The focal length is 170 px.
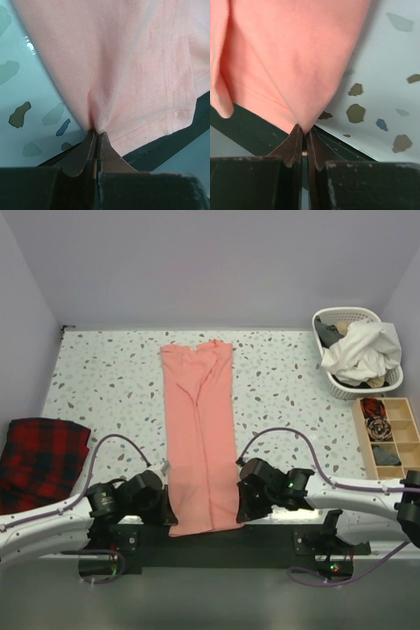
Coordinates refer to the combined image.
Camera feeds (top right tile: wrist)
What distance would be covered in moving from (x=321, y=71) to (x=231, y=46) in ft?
0.27

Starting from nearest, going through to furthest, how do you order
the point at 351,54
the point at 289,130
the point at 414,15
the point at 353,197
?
the point at 353,197 < the point at 414,15 < the point at 351,54 < the point at 289,130

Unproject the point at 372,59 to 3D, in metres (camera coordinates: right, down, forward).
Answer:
(0.035, -0.027, 0.107)

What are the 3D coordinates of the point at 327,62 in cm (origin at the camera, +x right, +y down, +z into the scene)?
(0.8, -2.7, 11.1)

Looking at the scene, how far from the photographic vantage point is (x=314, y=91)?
0.12 m

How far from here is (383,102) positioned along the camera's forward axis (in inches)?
4.70

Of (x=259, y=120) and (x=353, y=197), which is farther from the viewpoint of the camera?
(x=259, y=120)

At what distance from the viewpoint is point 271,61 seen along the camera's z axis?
12.3cm

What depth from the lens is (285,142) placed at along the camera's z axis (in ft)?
0.33

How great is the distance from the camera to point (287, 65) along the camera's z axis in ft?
0.39

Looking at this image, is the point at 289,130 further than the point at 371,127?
Yes

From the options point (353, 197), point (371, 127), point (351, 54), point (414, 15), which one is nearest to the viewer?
point (353, 197)

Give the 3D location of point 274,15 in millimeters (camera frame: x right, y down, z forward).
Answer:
(-27, -58, 110)

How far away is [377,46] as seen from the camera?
0.333 ft

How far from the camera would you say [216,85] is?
0.498 feet

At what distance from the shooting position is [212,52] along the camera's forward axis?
137mm

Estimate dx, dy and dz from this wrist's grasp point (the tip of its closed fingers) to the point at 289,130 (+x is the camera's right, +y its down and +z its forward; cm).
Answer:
(-1.4, 0.3, 0.8)

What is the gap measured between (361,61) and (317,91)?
0.113ft

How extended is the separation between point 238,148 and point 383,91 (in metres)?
0.22

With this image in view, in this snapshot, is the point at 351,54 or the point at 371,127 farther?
the point at 371,127

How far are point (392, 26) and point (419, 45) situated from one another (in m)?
0.02

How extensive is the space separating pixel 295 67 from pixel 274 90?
36mm

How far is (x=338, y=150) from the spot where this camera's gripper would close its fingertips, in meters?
0.04

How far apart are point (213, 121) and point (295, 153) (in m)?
0.20

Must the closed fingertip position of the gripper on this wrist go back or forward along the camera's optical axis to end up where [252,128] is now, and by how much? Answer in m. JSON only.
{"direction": "forward", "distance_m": 0.054}

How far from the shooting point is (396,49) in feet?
0.32

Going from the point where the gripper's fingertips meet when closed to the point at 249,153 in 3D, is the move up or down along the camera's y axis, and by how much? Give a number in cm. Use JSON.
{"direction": "down", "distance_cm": 4.9}
